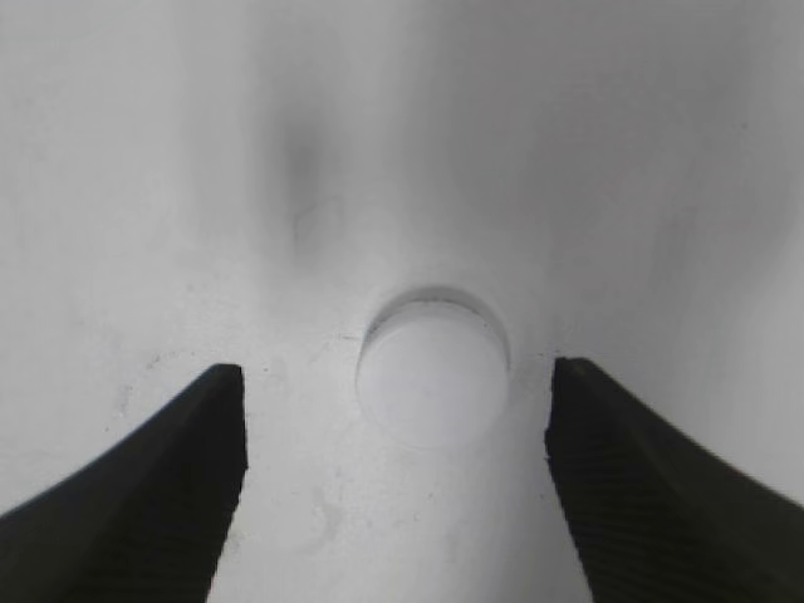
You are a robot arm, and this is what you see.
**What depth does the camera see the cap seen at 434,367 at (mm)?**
Somewhere near 163 millimeters.

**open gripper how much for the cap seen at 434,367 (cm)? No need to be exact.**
About 4 centimeters.

